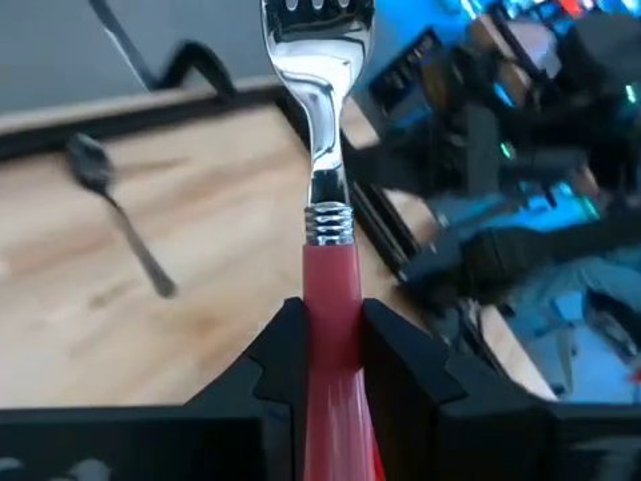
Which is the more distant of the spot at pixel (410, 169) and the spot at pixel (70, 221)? The spot at pixel (70, 221)
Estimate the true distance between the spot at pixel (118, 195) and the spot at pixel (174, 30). Roughly 1.678 m
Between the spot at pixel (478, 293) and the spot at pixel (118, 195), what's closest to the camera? The spot at pixel (118, 195)
